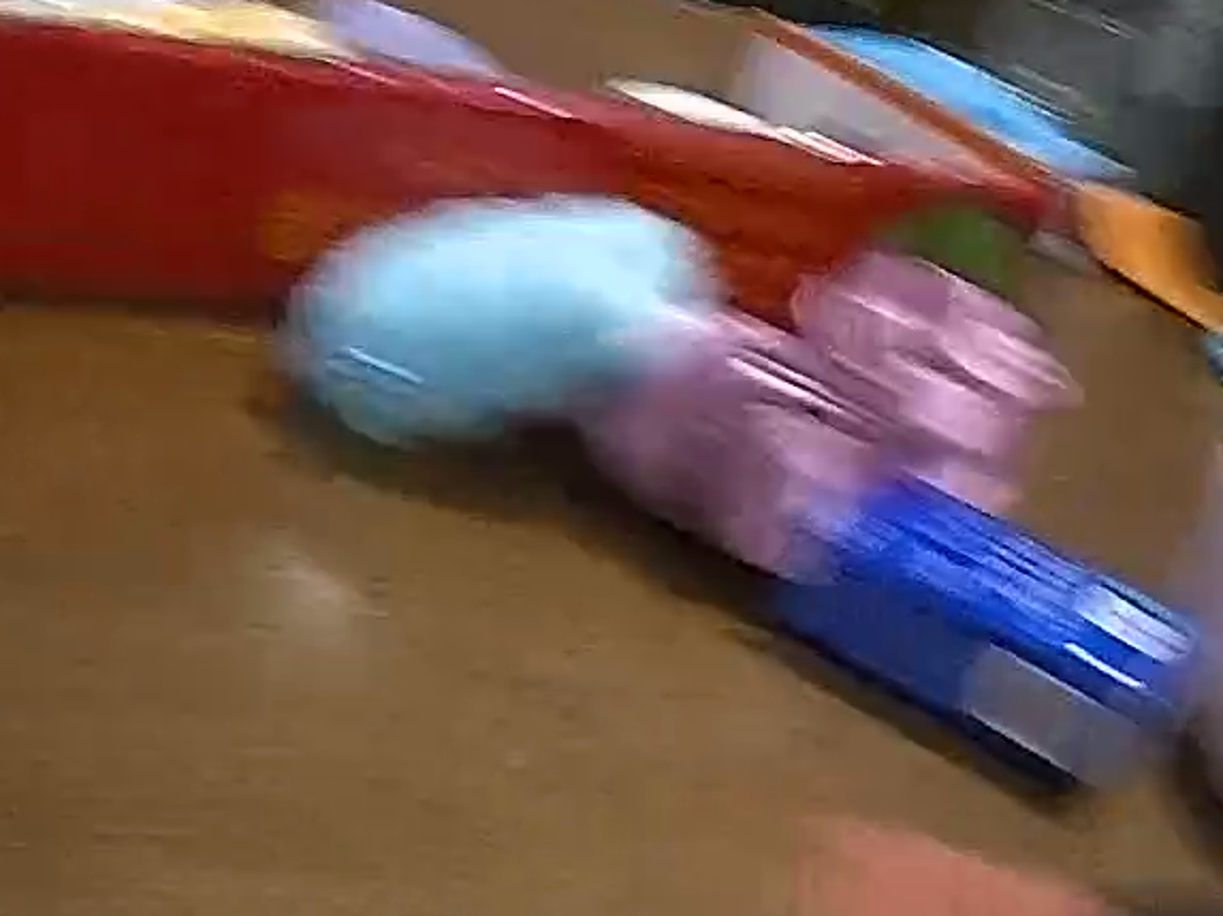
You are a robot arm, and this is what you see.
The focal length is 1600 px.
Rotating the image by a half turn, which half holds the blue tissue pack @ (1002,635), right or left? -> Left.
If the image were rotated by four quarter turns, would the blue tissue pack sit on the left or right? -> Right.
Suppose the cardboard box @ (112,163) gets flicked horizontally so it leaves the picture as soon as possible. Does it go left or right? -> Left.
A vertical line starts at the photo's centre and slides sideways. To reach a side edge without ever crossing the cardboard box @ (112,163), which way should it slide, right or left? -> Right.
